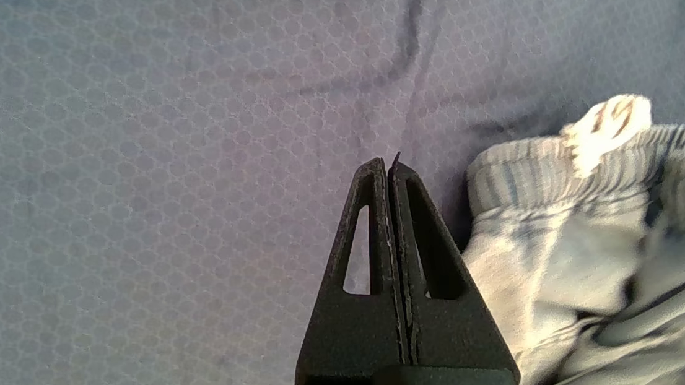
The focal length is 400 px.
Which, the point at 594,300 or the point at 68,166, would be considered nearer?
the point at 68,166

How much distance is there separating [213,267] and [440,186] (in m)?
0.124

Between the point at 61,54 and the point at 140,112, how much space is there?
0.113 ft

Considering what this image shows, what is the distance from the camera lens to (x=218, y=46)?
0.172 meters

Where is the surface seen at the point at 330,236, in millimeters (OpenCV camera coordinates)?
(-6, 22, 202)

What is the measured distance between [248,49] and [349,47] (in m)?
0.046

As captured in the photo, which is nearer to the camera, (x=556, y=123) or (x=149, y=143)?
(x=149, y=143)

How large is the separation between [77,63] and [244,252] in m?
0.103

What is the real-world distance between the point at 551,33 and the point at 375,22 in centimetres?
11.4

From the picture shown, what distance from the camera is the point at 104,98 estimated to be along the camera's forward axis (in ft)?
0.540

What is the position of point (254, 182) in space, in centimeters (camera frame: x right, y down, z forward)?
(-4.0, -0.5, 18.6)

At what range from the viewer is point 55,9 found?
0.154m

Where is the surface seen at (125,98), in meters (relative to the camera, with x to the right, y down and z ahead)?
(-0.089, -0.039, 0.166)

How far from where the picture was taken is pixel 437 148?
0.215 metres

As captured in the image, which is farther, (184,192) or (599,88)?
(599,88)

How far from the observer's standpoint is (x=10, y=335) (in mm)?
177

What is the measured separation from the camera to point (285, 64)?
181 millimetres

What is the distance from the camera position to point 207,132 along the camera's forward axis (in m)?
0.177

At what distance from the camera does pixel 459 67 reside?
0.211 m

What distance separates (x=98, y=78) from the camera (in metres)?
0.162

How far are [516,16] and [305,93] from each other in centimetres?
12.9
